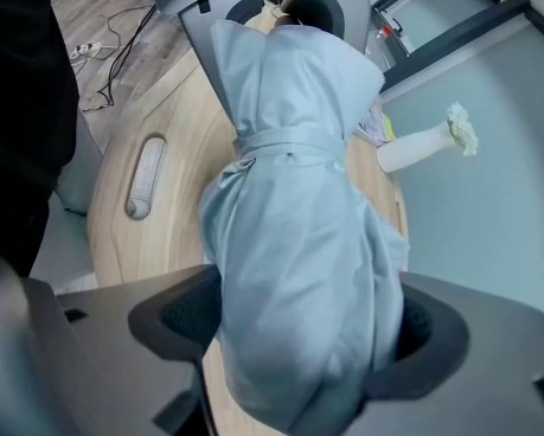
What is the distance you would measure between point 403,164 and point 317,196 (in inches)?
21.81

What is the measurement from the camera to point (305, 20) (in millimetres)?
71

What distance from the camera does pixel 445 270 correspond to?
616mm

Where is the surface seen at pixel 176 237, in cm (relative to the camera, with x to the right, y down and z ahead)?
(-12.8, 2.9, 23.2)

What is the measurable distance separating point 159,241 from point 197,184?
3.64 inches

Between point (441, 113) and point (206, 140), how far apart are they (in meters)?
1.112

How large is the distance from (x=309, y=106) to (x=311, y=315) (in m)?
0.084

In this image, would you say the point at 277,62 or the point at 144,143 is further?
the point at 144,143

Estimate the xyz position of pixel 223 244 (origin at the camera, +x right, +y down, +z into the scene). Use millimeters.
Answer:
(-21, 12, 77)

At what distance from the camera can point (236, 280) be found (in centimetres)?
6.6

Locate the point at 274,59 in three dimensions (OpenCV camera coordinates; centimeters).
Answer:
(-0.1, -7.8, 6.8)

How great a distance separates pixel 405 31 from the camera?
0.604m

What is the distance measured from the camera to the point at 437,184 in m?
0.649

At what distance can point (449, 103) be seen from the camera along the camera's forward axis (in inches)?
20.51

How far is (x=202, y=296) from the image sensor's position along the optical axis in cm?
7.4

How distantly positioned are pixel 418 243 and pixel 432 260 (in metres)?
0.107

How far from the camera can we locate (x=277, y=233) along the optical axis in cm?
6.4

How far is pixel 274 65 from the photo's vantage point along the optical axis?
6.8 centimetres

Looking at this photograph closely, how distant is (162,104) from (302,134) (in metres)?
0.271

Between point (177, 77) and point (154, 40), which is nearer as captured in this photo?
point (177, 77)

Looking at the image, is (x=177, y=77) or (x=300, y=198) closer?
(x=300, y=198)

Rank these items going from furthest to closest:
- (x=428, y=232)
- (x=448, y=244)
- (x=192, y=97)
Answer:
(x=428, y=232)
(x=448, y=244)
(x=192, y=97)

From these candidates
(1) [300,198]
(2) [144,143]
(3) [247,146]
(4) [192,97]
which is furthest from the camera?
(4) [192,97]
